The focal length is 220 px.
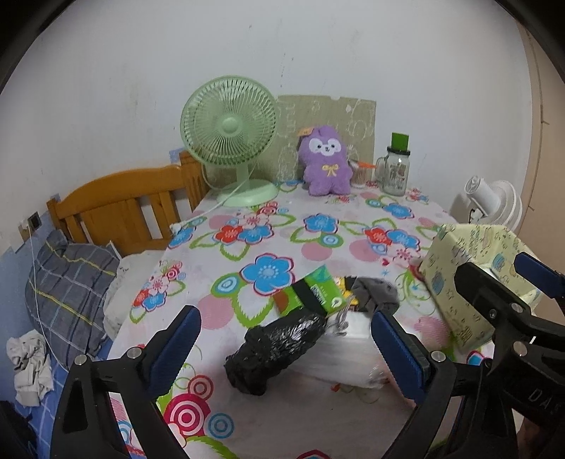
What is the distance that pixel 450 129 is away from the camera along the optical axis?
0.561 meters

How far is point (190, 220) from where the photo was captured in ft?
1.613

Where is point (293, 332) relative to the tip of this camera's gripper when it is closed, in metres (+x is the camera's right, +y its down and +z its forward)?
(0.008, 0.045, 0.060)

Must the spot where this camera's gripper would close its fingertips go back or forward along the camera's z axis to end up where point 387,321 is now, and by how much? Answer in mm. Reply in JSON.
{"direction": "back", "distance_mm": 36}

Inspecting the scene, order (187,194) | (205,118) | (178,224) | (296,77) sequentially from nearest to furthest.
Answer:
(205,118) → (178,224) → (296,77) → (187,194)

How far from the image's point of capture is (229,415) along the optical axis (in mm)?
161

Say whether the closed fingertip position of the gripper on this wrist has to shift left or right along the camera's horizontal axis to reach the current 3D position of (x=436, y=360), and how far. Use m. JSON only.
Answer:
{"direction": "right", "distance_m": 0.058}

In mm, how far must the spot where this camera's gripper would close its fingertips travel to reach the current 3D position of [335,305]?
108

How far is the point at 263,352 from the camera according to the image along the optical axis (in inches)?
7.11

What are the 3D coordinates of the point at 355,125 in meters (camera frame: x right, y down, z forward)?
(0.226, -0.389, 0.591)

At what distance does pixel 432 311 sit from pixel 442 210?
40.9 centimetres

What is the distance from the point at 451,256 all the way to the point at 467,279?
0.175m

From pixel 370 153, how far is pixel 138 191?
2.705ft

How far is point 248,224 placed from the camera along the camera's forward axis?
18.28 inches

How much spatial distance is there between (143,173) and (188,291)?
0.553 metres

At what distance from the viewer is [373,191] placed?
1.971ft

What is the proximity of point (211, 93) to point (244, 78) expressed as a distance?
0.075 m

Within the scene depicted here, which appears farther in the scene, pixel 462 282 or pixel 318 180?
pixel 318 180

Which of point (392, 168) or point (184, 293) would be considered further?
point (392, 168)

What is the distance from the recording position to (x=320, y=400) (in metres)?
0.174

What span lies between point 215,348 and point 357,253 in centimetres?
27.1

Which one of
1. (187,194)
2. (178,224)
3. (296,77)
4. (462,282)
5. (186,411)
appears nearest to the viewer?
(462,282)

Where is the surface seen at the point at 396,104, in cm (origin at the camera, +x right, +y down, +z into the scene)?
(37.0, -47.3, 53.8)

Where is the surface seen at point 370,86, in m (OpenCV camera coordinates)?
(0.273, -0.509, 0.510)

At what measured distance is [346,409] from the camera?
0.531 feet

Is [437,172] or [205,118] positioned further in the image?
[437,172]

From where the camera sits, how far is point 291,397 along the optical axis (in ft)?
0.587
